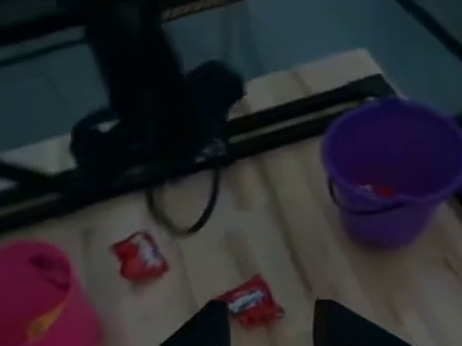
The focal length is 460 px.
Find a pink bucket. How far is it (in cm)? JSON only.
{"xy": [23, 322], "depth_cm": 59.4}
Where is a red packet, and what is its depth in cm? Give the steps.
Location: (146, 266)
Endpoints: (120, 268), (158, 248)
Span in the image = √((158 - 120)² + (268 - 248)²) = 43 px
True span ≈ 5.7 cm
Distance = focal length × true span / span in the image = 460 × 5.7 / 43 = 61.0 cm
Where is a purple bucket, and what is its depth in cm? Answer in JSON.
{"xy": [396, 147], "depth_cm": 60.9}
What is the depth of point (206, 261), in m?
0.64
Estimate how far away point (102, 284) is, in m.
0.64
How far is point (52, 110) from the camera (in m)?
2.31
